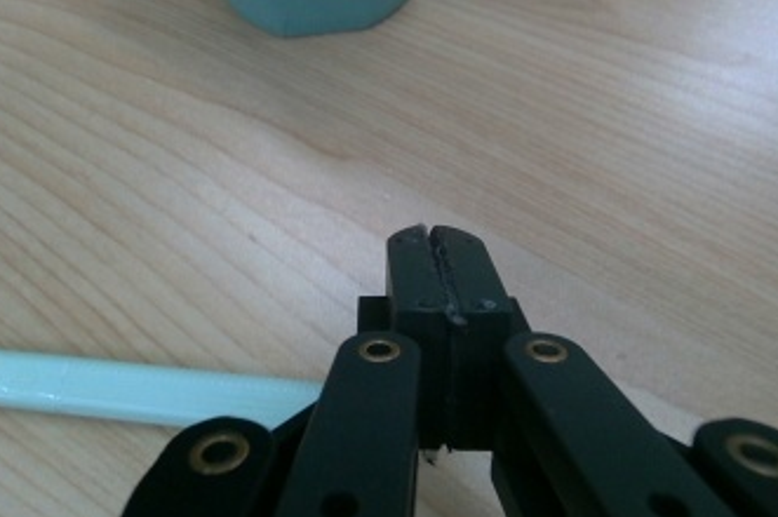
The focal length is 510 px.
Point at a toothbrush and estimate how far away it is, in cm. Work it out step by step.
Pixel: (146, 393)
Edge pixels: (102, 416), (107, 360)
Span in pixels = sqrt((107 - 102)^2 + (416 - 360)^2) = 56 px
Actual span ≈ 1.2 cm
Depth = focal length * actual span / span in pixels = 510 * 1.2 / 56 = 10.9 cm
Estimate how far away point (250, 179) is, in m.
0.144
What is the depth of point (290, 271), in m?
0.132
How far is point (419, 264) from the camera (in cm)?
9.1
